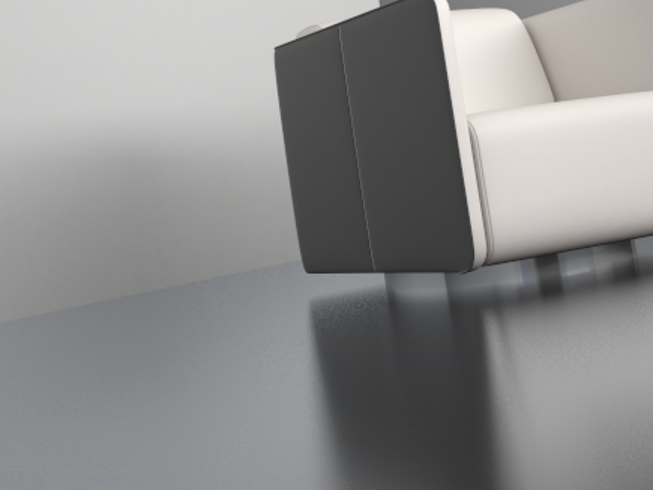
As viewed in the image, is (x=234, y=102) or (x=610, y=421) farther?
(x=234, y=102)

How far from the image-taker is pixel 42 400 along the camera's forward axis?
7.18 feet

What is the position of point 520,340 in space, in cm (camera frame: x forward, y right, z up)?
(207, 29, -14)

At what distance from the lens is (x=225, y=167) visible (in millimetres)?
4962

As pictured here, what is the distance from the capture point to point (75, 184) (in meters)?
4.41

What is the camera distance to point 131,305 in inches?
160

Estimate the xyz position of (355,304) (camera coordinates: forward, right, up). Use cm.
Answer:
(305, 6, -13)

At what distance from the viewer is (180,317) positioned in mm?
3369

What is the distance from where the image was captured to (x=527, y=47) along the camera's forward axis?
11.9 ft

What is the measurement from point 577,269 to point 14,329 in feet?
5.25

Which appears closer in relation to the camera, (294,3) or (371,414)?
(371,414)

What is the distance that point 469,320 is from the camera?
2.42 m

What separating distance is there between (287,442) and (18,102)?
295 centimetres

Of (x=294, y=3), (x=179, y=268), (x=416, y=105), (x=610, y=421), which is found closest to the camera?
(x=610, y=421)

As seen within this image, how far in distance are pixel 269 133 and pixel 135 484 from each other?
3798mm

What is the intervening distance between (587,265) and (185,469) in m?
1.83

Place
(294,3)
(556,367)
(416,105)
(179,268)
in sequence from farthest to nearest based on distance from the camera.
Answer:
(294,3), (179,268), (416,105), (556,367)

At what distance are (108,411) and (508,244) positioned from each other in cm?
117

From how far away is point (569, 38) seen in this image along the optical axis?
3532 mm

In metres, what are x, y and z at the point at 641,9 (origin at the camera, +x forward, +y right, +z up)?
(3.25, 0.79, 0.58)

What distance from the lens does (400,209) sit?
307 cm

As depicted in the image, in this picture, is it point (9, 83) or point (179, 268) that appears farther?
point (179, 268)

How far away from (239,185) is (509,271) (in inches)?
82.2
